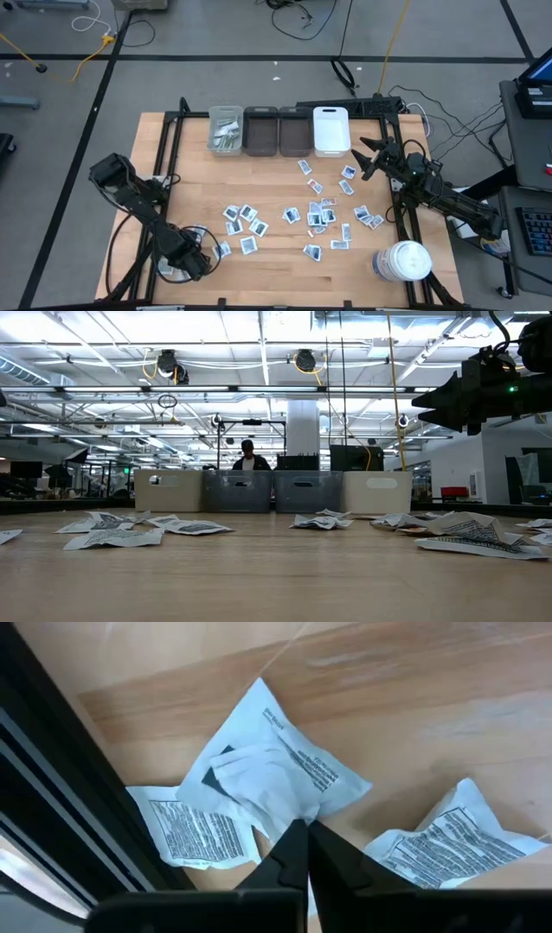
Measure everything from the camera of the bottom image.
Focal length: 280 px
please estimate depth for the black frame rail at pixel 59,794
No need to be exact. 11 cm
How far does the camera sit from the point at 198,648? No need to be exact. 8 cm
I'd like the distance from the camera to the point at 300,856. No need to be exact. 7 cm
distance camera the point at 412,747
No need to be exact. 9 cm
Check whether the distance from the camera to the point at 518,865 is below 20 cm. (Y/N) Y
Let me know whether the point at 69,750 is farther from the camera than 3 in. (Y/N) Y
